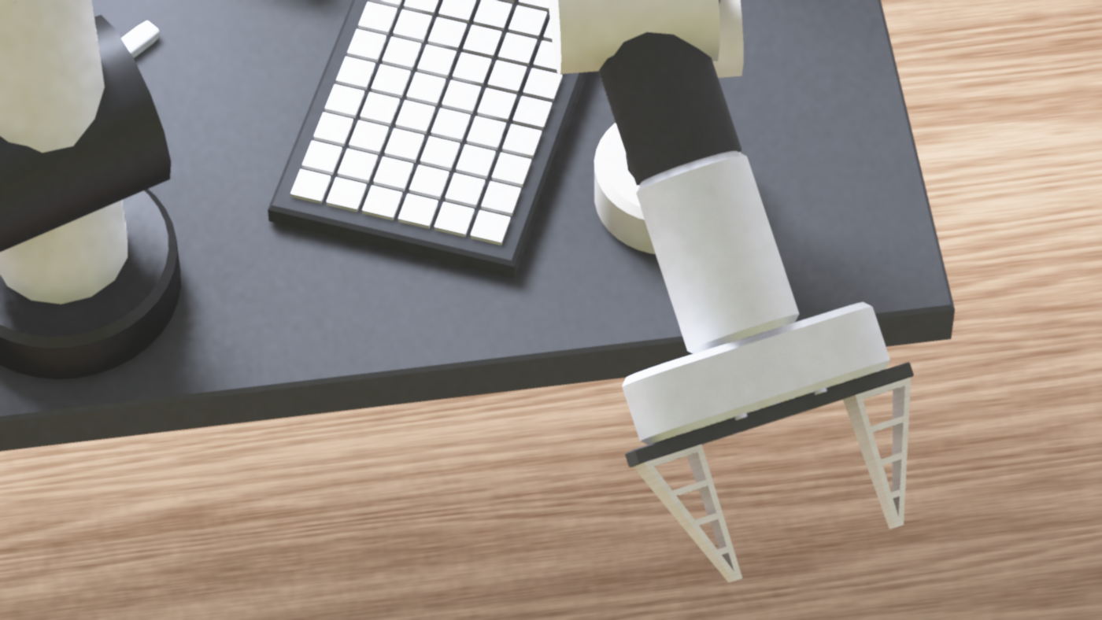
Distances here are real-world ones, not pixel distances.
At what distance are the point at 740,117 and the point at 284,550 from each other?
79.6cm

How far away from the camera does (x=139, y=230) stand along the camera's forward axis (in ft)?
6.95

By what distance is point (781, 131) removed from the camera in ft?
7.21

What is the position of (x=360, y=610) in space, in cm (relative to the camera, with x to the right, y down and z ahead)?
(-12.8, 20.3, 287.1)

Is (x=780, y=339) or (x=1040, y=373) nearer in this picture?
(x=780, y=339)

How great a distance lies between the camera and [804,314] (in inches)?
83.86

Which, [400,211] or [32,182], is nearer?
[32,182]

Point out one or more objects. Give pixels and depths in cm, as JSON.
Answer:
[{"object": "plug", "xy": [141, 38], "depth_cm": 222.4}]

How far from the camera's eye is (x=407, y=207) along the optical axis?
7.047 feet

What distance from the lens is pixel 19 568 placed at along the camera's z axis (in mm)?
2891

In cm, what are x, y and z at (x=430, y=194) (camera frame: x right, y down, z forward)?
(-6.1, -5.8, 215.3)

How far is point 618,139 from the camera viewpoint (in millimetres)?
2150

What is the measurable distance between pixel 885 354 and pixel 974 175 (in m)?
1.46

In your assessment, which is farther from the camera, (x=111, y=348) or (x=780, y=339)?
(x=111, y=348)

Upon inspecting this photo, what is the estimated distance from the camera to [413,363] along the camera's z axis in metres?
2.11

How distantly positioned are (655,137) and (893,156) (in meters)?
0.58

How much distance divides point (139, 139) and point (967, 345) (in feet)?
3.62

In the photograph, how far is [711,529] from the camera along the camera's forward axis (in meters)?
2.91
